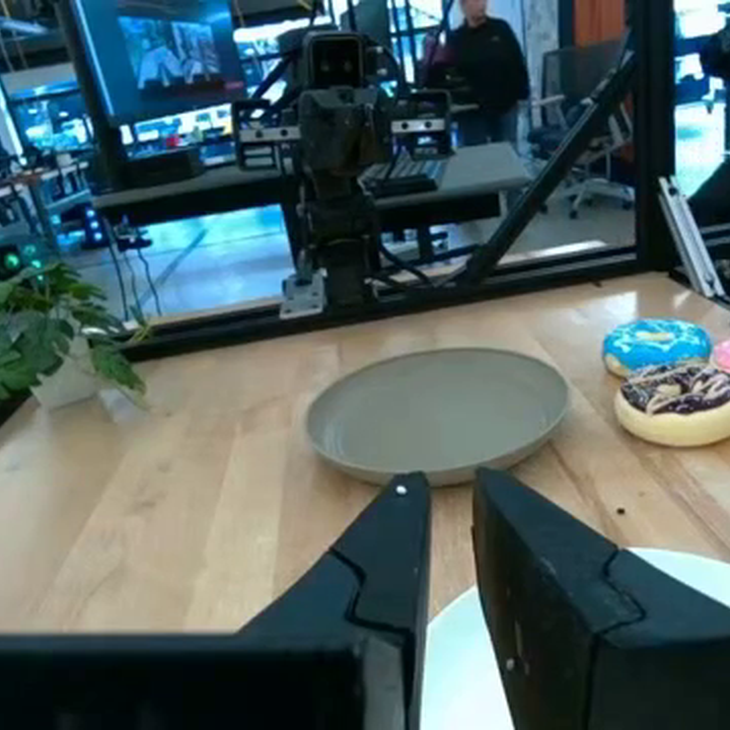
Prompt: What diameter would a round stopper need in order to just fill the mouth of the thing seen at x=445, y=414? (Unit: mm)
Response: 180

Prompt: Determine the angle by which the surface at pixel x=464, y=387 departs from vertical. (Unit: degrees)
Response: 82

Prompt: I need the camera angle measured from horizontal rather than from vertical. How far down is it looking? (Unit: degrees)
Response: 23

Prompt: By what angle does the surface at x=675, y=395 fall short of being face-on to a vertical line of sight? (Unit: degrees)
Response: 1

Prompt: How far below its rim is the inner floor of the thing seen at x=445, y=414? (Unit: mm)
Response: 16

